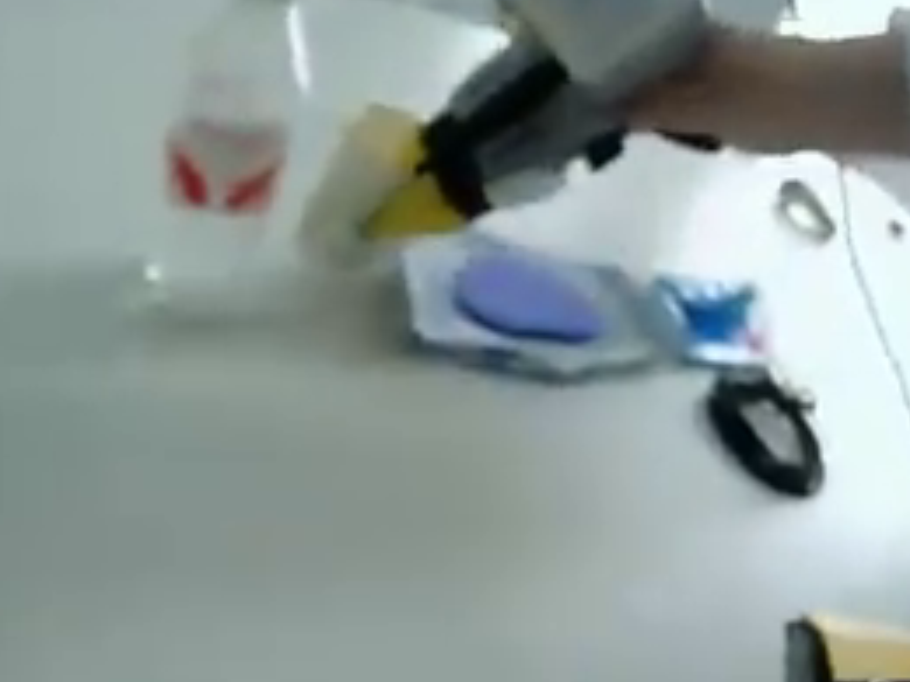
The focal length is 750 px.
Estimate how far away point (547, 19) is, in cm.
25.7
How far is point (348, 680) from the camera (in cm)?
23.4
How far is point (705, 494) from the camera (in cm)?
37.8
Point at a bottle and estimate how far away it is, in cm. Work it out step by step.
Pixel: (225, 152)
Edges: (175, 115), (289, 147)
Apparent size = sqrt((289 - 175)**2 + (147 - 115)**2) = 118 px
Physical size ~ 5.1 cm
Depth = focal length * physical size / apparent size = 750 * 5.1 / 118 = 32.4 cm
